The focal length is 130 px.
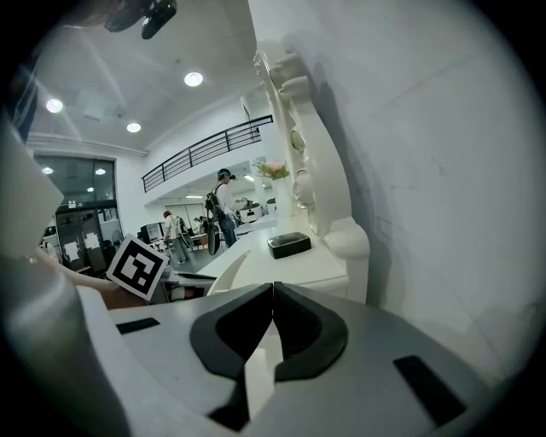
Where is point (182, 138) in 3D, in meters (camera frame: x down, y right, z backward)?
(-2.882, -3.265, -3.597)

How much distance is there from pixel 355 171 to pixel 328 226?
8.6cm

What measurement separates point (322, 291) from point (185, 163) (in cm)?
511.5

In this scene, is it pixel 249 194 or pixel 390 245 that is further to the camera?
pixel 249 194

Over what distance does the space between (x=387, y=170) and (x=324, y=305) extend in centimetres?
12.8

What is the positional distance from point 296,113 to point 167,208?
19.873 ft

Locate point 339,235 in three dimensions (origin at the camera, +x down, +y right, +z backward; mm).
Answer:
(18, 70, -127)

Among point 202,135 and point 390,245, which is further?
point 202,135

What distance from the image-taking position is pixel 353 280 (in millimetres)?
113

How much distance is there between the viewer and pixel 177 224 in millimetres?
2776

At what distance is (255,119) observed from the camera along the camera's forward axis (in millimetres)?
3336

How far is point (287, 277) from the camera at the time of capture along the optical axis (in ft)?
0.451

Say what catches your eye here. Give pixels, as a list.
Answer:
- pale grey wall [409, 171]

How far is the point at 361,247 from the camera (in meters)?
0.110

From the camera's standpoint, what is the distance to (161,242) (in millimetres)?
2730

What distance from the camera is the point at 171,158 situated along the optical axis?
372.0 cm

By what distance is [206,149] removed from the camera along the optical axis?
3.524 m

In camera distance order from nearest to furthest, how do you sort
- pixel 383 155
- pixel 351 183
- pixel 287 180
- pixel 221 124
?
pixel 383 155, pixel 351 183, pixel 287 180, pixel 221 124
